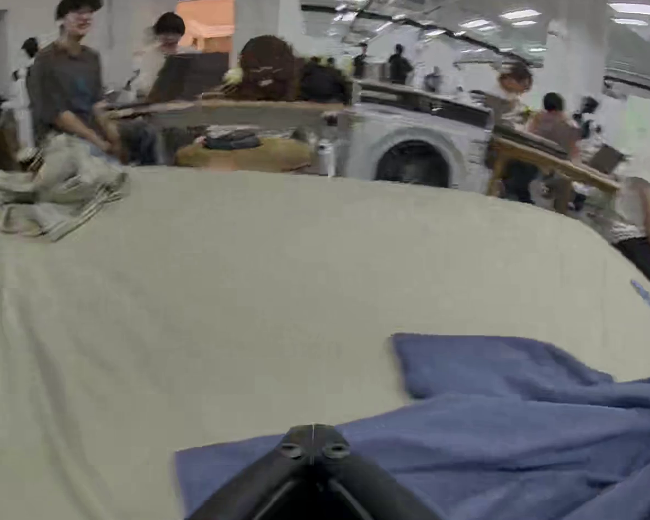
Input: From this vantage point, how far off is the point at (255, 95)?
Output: Approximately 105.3 centimetres.
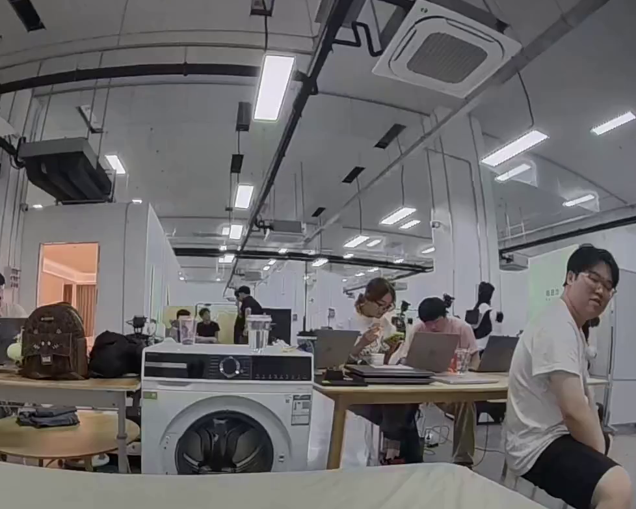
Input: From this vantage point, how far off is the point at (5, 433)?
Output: Approximately 102.4 centimetres.
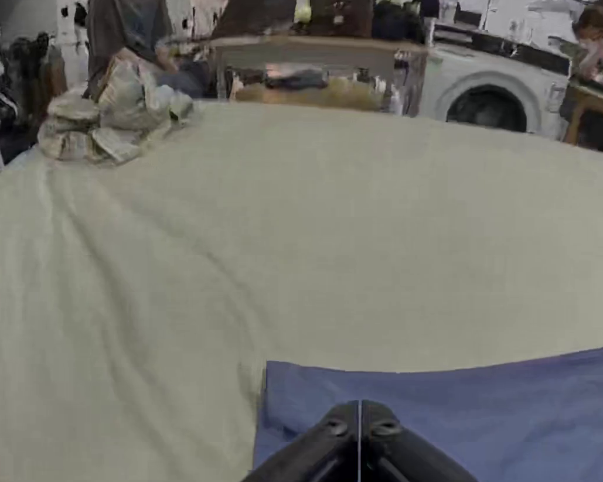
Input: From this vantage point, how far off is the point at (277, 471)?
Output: Approximately 6.8 centimetres.
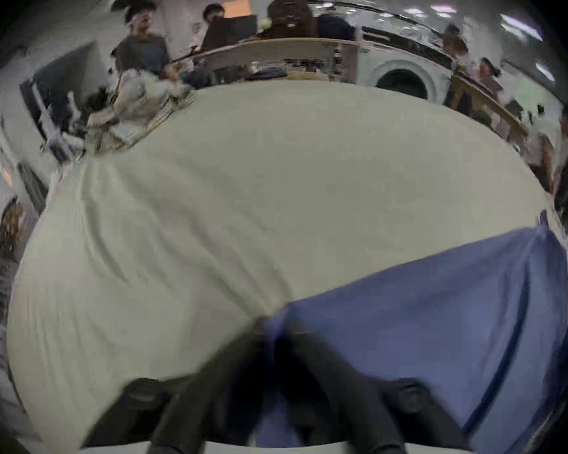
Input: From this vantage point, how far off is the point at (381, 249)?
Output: Approximately 13.0 centimetres.
